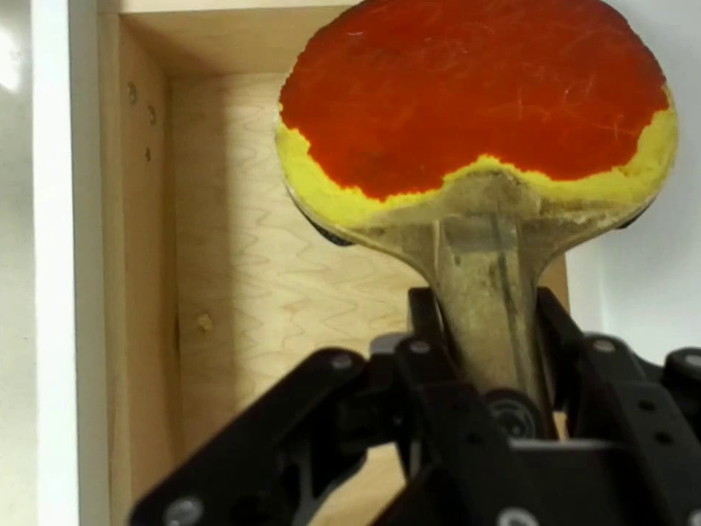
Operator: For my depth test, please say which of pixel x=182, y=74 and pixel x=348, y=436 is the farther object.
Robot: pixel x=182, y=74
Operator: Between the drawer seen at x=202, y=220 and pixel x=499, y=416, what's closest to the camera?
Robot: pixel x=499, y=416
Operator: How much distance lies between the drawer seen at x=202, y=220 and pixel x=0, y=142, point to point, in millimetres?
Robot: 153 mm
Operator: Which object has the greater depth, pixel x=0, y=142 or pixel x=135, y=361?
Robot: pixel x=0, y=142
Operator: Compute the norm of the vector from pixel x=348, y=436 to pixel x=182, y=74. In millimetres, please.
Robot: 355 mm
